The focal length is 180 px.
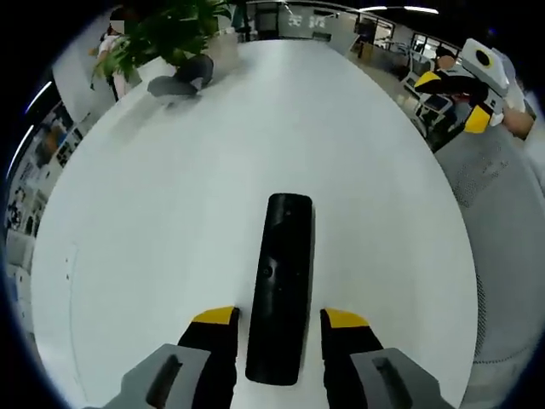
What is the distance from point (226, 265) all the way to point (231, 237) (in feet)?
0.082

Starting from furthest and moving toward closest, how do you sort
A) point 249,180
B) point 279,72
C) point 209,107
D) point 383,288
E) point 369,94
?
point 279,72 > point 369,94 > point 209,107 > point 249,180 > point 383,288

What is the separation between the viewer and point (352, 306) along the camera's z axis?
0.125 m

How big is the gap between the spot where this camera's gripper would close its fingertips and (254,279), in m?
0.023

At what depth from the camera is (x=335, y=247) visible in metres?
0.148

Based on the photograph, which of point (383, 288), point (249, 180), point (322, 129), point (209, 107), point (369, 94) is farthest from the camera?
point (369, 94)

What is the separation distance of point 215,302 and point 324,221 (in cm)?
11.7

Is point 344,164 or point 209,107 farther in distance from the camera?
point 209,107

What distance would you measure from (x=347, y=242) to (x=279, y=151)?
125mm

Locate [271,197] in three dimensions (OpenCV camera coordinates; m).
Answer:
(-0.009, -0.019, 0.150)

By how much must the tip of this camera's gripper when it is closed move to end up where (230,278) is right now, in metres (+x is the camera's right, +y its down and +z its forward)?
(-0.039, -0.003, 0.012)

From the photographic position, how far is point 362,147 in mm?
204

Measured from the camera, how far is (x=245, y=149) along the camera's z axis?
0.200 m

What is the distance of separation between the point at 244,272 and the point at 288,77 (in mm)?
414

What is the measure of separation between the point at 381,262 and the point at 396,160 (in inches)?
5.69

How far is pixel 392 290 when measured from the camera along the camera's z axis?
0.129m

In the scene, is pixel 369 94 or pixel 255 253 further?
pixel 369 94

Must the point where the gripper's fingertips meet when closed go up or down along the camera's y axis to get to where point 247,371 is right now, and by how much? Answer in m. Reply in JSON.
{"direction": "down", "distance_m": 0.047}

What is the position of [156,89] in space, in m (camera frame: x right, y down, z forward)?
(-0.239, -0.249, 0.209)

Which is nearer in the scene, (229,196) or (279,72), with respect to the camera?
(229,196)

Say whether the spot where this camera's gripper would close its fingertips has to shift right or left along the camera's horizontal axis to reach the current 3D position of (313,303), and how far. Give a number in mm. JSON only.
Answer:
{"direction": "right", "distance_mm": 27}

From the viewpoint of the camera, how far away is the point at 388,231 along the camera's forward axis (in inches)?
6.04

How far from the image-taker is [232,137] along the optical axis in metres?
0.211

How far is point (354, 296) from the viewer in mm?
129

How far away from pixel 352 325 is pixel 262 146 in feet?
0.654

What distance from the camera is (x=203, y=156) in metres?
0.197

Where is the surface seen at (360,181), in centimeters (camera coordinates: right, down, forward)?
(8.5, -4.2, 17.9)
